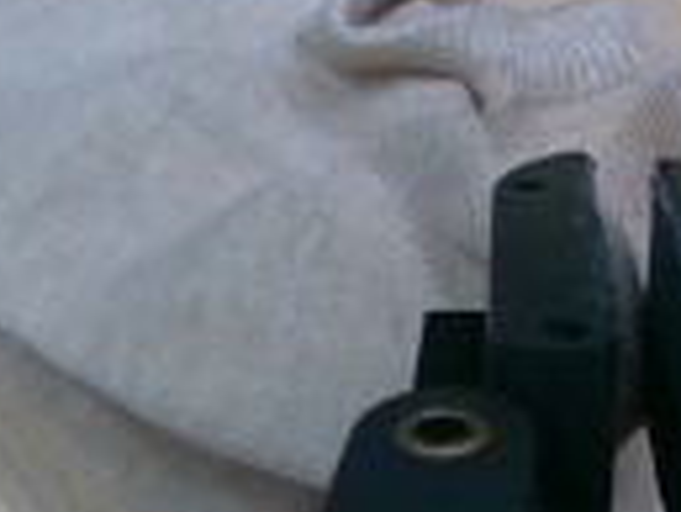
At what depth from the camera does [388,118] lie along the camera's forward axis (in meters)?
0.14

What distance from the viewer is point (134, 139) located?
0.467ft

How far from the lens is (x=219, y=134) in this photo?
0.14 metres

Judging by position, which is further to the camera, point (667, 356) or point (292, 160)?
point (292, 160)

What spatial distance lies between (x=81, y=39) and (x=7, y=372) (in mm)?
45

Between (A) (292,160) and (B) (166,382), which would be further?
(A) (292,160)

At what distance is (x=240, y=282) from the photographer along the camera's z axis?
12.2 cm

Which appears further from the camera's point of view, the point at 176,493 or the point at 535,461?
the point at 176,493

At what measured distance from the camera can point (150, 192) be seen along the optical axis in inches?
5.33

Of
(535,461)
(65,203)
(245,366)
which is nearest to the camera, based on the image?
(535,461)

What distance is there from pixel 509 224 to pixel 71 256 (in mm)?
57

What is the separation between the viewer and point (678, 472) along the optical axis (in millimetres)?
82

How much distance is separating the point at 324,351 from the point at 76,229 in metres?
0.04

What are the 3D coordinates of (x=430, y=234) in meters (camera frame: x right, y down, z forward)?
(0.010, -0.002, 0.127)

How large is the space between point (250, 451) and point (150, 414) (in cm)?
1.2

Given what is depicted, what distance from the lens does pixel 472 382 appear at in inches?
3.24

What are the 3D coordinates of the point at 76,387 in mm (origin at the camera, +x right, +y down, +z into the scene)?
(-29, 15, 138)

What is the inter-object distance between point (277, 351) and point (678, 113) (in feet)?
0.18

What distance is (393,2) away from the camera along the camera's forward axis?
0.521ft

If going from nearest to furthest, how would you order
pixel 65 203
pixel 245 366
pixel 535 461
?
1. pixel 535 461
2. pixel 245 366
3. pixel 65 203

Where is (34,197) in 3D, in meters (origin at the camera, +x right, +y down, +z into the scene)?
(-0.034, -0.007, 0.137)

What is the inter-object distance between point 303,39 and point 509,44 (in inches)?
1.11

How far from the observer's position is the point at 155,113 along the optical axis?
14.6 centimetres
